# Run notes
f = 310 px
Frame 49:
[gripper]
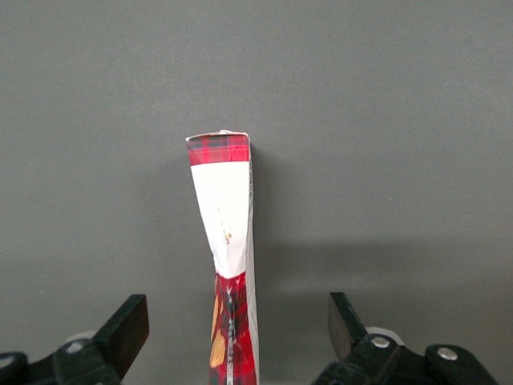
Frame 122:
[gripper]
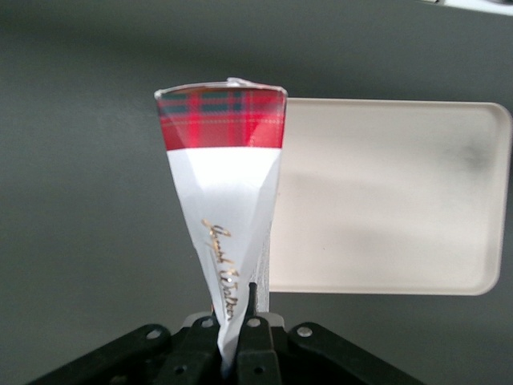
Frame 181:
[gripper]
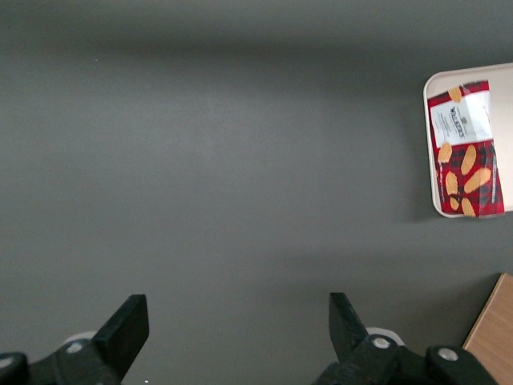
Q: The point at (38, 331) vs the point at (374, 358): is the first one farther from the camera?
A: Yes
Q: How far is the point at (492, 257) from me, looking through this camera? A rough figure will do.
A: Approximately 23 inches
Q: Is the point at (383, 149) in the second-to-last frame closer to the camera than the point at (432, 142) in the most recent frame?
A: Yes
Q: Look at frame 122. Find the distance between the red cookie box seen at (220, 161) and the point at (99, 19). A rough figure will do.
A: Approximately 17 inches
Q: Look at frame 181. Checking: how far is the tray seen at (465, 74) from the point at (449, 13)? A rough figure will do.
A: Approximately 4 inches
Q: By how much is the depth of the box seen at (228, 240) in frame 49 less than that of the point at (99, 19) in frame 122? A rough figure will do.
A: 9 inches
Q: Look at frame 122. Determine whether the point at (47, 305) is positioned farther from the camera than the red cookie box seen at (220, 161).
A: Yes
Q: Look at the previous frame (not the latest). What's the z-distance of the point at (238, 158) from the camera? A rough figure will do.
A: Approximately 5 inches
